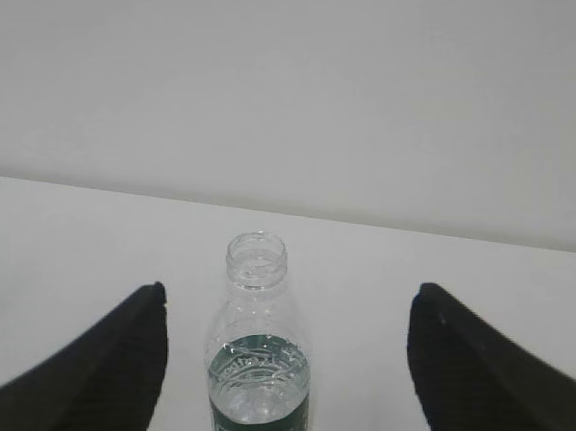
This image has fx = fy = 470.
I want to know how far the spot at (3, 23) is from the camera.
The spot at (3, 23) sits about 0.503 metres away.
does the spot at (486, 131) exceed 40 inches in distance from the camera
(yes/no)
No.
